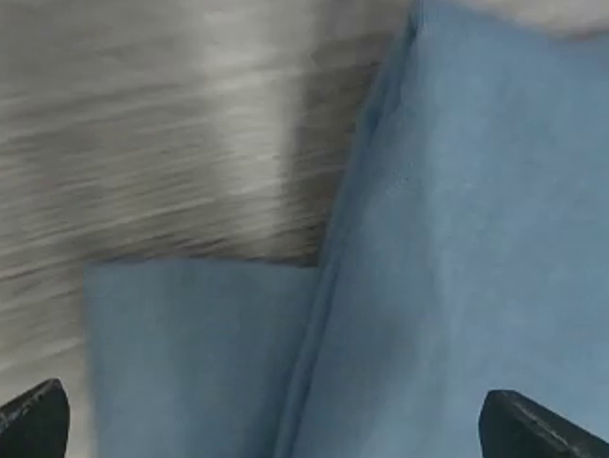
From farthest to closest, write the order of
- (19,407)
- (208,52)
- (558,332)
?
(558,332), (208,52), (19,407)

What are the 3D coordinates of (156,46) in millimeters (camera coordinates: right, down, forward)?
(-32, -39, 162)

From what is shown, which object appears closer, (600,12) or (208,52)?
(208,52)

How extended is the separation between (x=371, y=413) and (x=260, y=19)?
93 millimetres

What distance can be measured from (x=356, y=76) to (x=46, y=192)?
74 mm

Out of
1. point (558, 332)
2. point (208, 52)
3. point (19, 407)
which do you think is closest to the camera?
point (19, 407)

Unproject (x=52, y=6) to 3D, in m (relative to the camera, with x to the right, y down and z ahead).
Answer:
(-0.051, -0.045, 0.155)

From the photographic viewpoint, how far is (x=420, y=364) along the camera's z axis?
0.575 ft

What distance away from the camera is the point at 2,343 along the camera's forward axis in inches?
6.53

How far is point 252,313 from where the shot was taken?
0.591ft

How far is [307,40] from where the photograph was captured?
6.72 inches

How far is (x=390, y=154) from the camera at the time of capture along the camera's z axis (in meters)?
0.168

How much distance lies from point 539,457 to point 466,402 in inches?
2.80

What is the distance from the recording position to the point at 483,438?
0.142 meters

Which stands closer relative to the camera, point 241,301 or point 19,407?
point 19,407

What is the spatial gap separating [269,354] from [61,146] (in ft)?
0.227

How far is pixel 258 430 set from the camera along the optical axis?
0.186m

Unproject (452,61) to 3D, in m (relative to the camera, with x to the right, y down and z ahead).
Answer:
(0.032, -0.036, 0.167)

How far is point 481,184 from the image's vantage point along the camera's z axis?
0.176 meters

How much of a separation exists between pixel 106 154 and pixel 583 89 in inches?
4.36

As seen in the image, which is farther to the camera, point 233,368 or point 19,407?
point 233,368

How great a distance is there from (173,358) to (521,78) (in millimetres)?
104

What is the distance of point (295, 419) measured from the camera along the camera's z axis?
0.177 metres
